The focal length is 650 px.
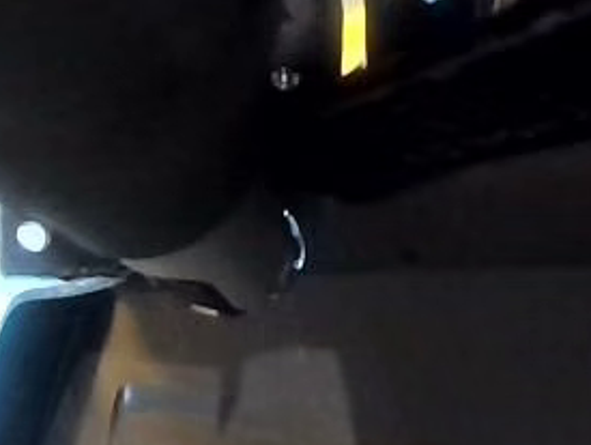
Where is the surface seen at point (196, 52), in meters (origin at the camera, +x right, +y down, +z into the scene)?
(-0.010, -0.018, 0.068)

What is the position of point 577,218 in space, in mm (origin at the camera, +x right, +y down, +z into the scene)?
(40, -1, 89)

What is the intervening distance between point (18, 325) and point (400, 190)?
0.428 ft

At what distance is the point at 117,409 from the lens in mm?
169

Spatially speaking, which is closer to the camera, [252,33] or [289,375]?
[252,33]

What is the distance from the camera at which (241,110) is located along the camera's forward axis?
8.0 cm

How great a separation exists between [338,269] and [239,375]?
0.124ft

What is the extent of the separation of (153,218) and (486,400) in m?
0.060

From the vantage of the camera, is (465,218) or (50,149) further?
(465,218)

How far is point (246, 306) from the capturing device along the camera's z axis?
0.402 ft

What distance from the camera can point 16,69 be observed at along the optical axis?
0.211 feet

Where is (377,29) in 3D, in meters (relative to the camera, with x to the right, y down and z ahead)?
(0.011, -0.026, 0.086)

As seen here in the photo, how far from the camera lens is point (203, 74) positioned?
71 mm

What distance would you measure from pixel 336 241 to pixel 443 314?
0.021 metres

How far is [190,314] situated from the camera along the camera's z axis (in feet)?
0.450

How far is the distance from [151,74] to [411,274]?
2.27 inches

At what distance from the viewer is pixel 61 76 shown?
6.5 centimetres

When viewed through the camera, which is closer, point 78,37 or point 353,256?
point 78,37

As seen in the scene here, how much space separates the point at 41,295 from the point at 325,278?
0.313ft

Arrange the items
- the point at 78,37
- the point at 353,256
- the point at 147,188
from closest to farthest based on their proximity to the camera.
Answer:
the point at 78,37
the point at 147,188
the point at 353,256

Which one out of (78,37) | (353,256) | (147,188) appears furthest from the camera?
(353,256)

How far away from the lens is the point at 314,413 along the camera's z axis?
12.7 centimetres

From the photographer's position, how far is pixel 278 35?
79 millimetres
